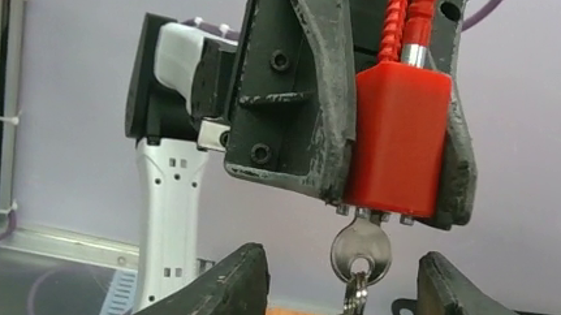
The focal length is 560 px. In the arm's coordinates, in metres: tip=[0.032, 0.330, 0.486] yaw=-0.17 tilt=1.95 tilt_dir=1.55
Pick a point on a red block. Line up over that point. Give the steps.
Red block: at (398, 142)
Spot straight below the gripper: (340, 258)
Gap right in the picture: about -0.001 m
Gap up in the picture: about -0.018 m (measured parallel to the ground, though from here the point appears above the landing spot)
Picture right, in the arm's axes = (cos(yaw), sin(yaw)) = (cos(-0.17), sin(-0.17)) = (0.986, -0.169)
Picture up, in the arm's axes = (-sin(yaw), cos(yaw)) = (0.169, 0.986)
Move = gap right * picture right + gap up * picture up = -0.001 * (0.986, -0.169) + (-0.018) * (0.169, 0.986) = (-0.004, -0.018) m
Target = tip + move = (0.032, 0.330) + (-0.004, -0.018) = (0.028, 0.312) m
Distance to move = sqrt((-0.004)^2 + (-0.018)^2) = 0.018 m
Lined up before the move (within 0.02 m)? 0.018 < 0.02, so yes
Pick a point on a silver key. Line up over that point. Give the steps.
Silver key: at (361, 251)
Spot straight below the gripper: (340, 258)
Gap right in the picture: about 0.000 m
Gap up in the picture: about -0.019 m
Picture right, in the arm's axes = (cos(yaw), sin(yaw)) = (cos(-0.17), sin(-0.17)) = (0.986, -0.169)
Picture up, in the arm's axes = (-sin(yaw), cos(yaw)) = (0.169, 0.986)
Move = gap right * picture right + gap up * picture up = 0.000 * (0.986, -0.169) + (-0.019) * (0.169, 0.986) = (-0.003, -0.019) m
Target = tip + move = (0.032, 0.330) + (-0.003, -0.019) = (0.029, 0.311) m
Distance to move = sqrt((-0.003)^2 + (-0.019)^2) = 0.019 m
Lined up before the move (within 0.02 m)? 0.019 < 0.02, so yes
